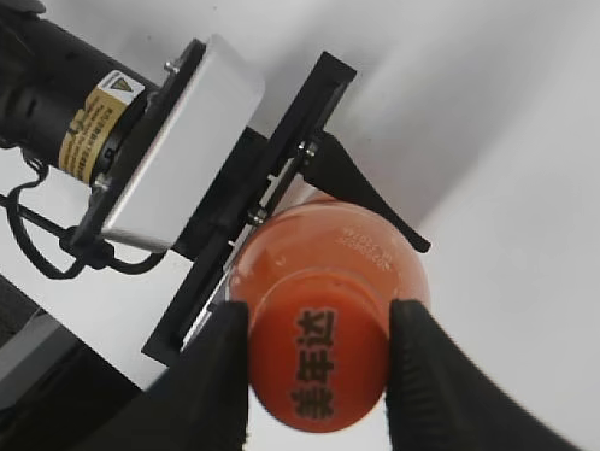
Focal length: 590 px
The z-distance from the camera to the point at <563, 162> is 33.5 cm.
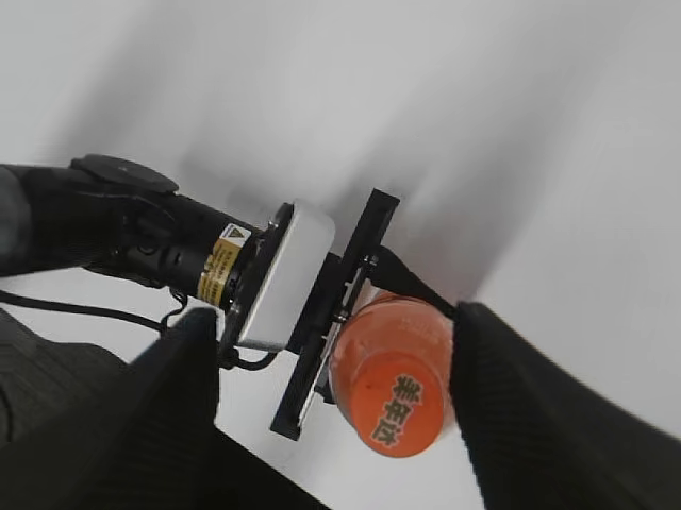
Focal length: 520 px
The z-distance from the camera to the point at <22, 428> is 127.3 cm.
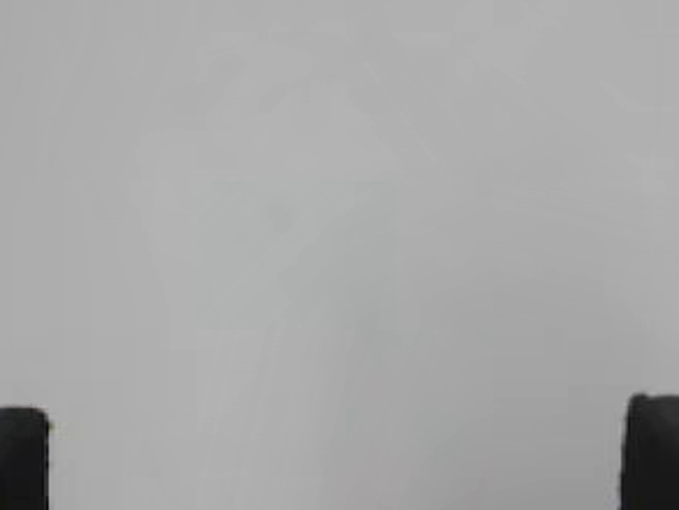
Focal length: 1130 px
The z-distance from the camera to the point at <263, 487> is 37.3 cm.
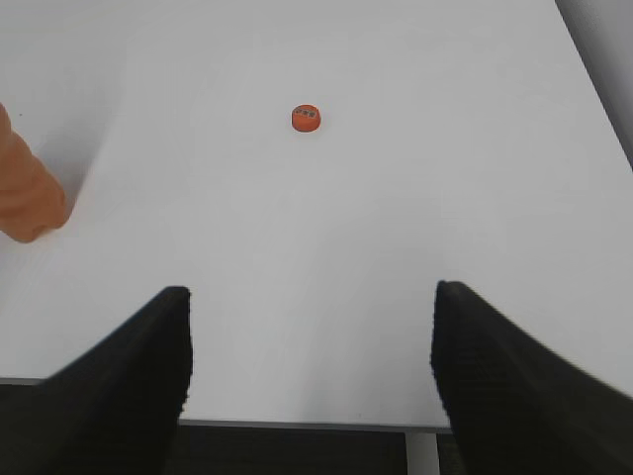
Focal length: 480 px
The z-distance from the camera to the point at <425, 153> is 47.5 cm.
